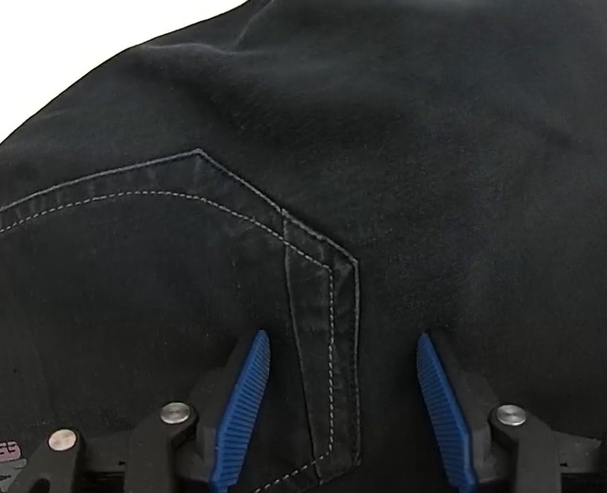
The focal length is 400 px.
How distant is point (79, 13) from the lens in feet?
0.58

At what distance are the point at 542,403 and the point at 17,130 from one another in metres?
0.24

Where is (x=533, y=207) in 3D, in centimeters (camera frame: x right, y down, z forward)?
(7.6, -1.3, 11.7)

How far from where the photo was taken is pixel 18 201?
0.14 m

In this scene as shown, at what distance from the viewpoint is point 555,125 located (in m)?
0.12

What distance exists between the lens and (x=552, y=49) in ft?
0.41

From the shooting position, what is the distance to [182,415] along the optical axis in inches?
3.10

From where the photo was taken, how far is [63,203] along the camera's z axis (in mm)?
136

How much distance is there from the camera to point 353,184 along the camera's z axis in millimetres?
127

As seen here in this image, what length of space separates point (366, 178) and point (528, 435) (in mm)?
90

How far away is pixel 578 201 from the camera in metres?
0.12

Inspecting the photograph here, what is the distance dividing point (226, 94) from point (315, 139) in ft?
0.12

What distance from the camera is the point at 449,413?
81mm

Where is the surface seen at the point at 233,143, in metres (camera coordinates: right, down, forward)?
(-0.025, -0.036, 0.135)

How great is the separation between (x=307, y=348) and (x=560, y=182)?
0.336 ft

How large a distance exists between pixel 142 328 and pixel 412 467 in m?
0.10

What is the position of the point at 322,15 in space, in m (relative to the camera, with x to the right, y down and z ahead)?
(0.006, -0.090, 0.139)

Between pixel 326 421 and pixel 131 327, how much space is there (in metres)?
0.07
